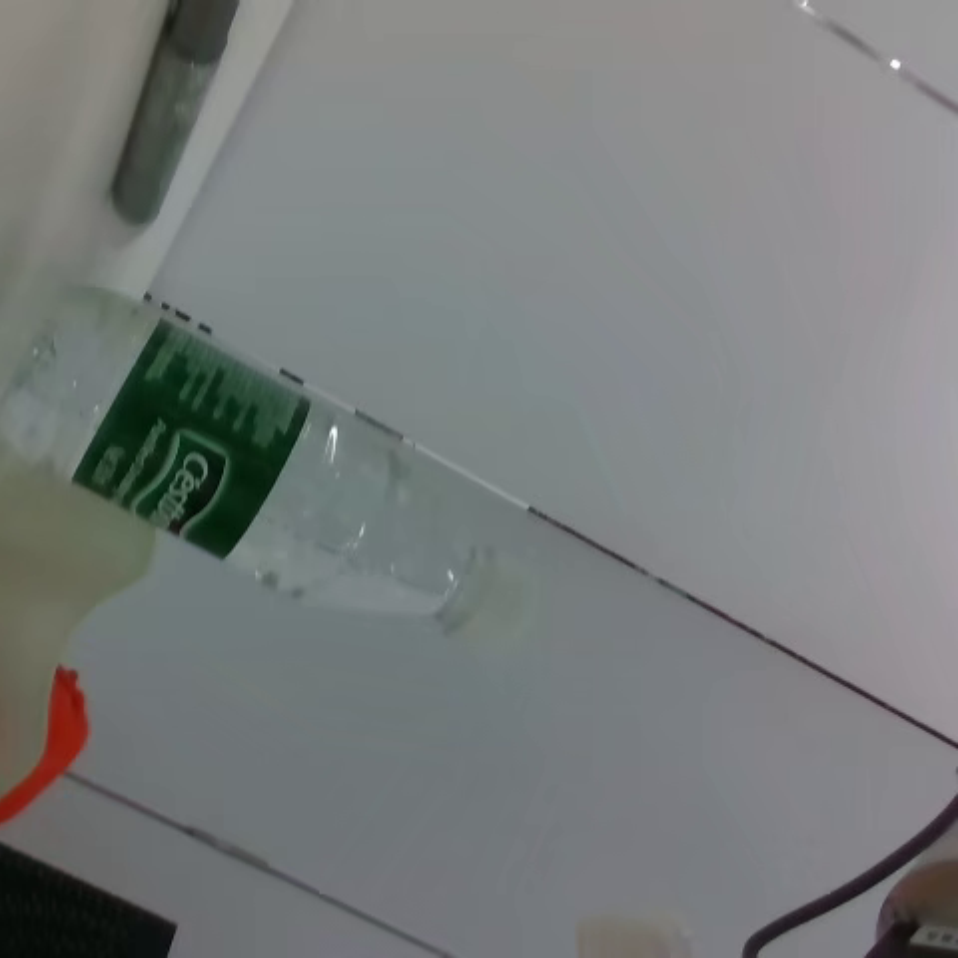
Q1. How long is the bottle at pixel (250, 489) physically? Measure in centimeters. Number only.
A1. 16.9

